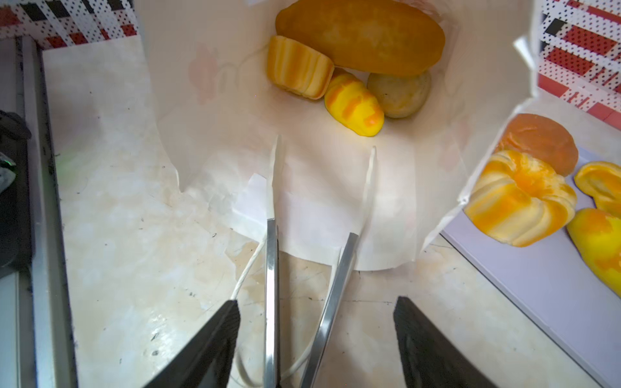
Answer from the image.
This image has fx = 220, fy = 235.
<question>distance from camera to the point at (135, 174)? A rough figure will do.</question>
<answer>23 centimetres</answer>
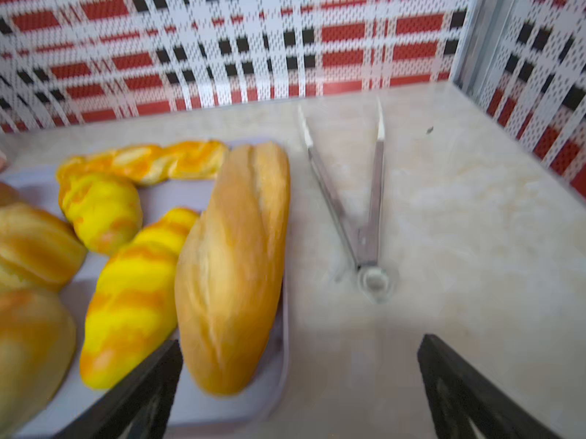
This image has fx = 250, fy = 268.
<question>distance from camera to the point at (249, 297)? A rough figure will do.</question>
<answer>13 centimetres</answer>
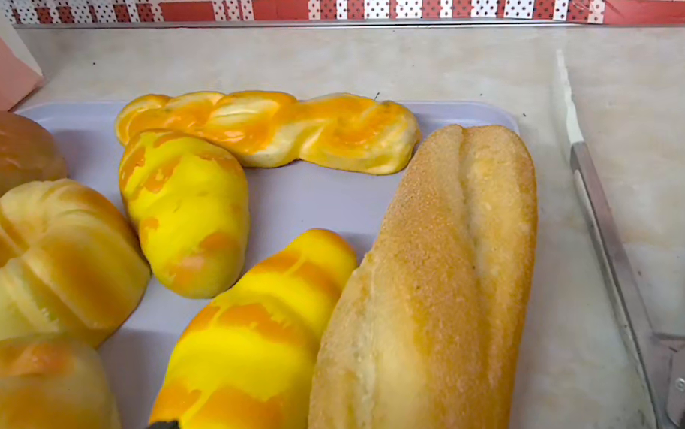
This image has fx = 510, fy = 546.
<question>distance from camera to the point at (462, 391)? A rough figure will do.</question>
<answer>15 centimetres</answer>
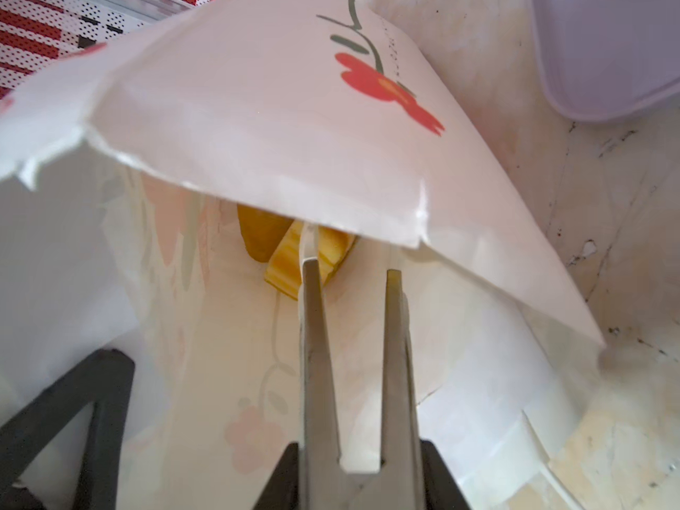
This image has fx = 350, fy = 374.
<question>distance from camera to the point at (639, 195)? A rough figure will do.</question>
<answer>14 centimetres</answer>
